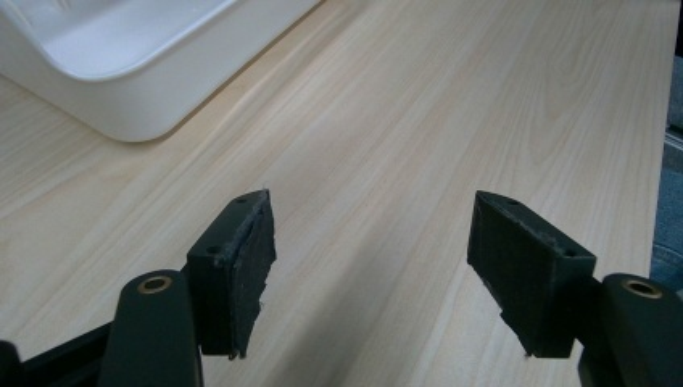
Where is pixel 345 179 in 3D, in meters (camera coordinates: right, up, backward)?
(0.002, 0.007, -0.183)

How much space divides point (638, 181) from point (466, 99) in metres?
0.11

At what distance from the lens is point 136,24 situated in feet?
0.74

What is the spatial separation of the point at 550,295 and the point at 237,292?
0.06 metres

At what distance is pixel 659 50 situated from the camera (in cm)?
27.4

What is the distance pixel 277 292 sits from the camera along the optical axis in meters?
0.15

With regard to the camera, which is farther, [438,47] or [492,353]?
[438,47]

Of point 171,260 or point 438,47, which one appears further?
point 438,47

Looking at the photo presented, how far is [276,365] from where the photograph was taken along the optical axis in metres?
0.14

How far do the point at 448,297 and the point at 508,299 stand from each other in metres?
0.08

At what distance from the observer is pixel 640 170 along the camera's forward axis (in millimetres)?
207

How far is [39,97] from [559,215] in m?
0.29

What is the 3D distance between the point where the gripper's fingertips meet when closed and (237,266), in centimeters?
5.4

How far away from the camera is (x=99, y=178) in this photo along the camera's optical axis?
0.17m

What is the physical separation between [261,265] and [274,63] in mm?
170

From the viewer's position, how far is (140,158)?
0.18m

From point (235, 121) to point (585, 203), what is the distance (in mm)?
199

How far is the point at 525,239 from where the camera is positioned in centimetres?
7.0

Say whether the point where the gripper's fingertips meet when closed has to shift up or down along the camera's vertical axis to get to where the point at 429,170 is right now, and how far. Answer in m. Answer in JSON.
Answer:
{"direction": "up", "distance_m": 0.020}

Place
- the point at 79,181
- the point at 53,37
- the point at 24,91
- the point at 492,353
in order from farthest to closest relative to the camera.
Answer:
the point at 53,37 > the point at 24,91 > the point at 79,181 > the point at 492,353

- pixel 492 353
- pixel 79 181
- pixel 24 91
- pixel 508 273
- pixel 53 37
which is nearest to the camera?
pixel 508 273

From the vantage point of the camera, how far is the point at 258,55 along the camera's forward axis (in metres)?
0.22

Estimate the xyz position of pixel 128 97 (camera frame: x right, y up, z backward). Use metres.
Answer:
(-0.092, 0.041, -0.149)

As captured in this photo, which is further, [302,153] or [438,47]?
[438,47]

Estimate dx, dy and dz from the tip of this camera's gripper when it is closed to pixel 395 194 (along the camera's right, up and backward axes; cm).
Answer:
(1.8, 0.7, -6.8)

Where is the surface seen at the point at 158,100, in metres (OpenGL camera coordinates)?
(-0.084, 0.043, -0.160)

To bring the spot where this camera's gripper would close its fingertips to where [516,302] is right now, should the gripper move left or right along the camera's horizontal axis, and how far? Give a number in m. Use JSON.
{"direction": "right", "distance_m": 0.028}
